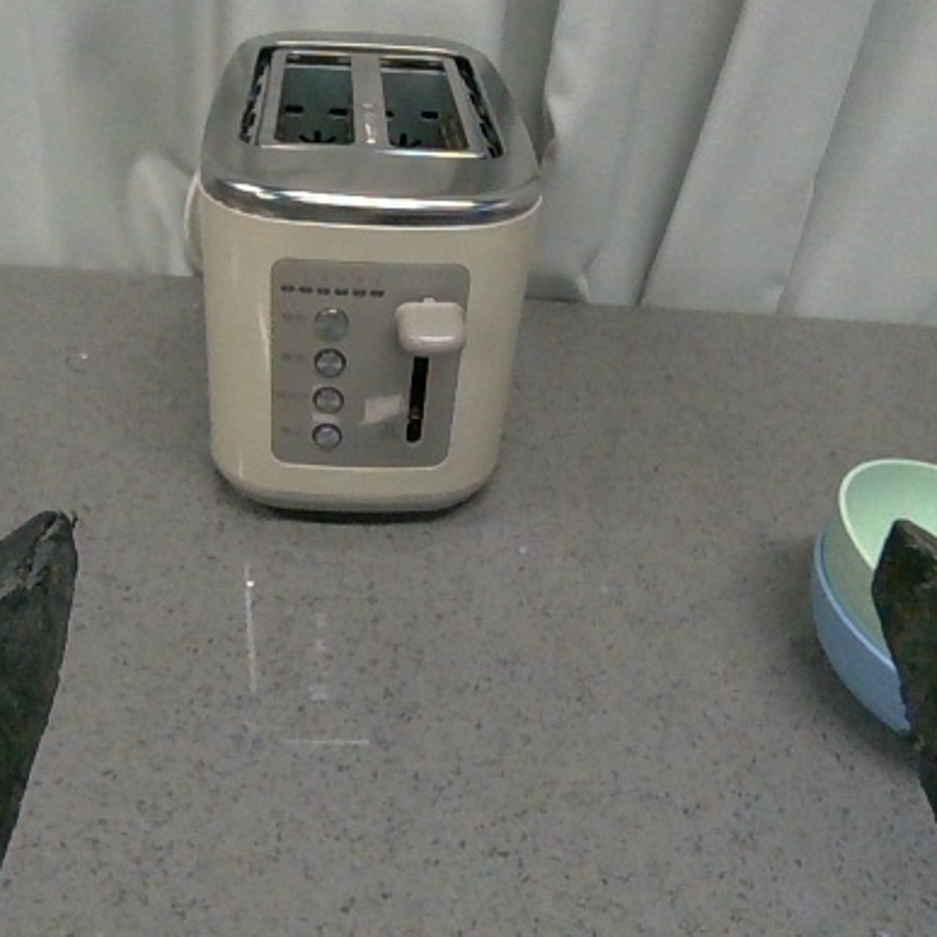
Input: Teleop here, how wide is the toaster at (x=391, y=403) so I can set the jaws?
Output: Somewhere near 143 millimeters.
